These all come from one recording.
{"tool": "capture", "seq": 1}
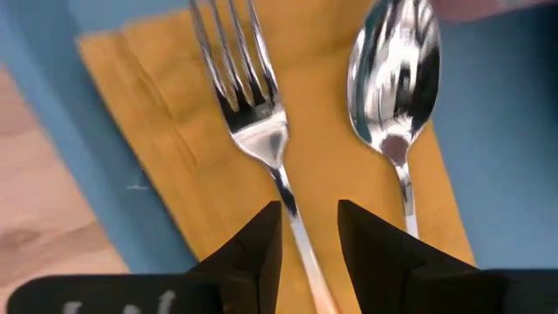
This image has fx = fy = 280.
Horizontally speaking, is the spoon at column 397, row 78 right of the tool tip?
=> yes
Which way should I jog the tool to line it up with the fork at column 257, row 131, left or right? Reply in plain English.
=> For the fork at column 257, row 131, it's left.
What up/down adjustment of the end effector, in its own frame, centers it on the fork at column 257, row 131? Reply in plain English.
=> I'd say 26 millimetres up.
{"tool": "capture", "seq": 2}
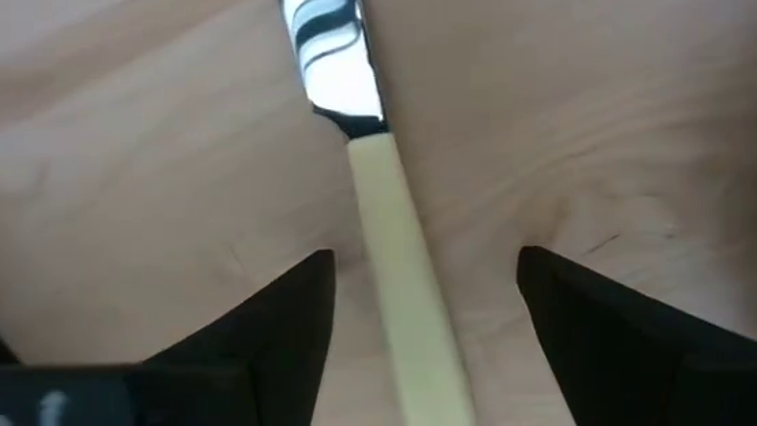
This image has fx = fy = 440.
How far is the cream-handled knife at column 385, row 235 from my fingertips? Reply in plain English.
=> That's about 14 millimetres.
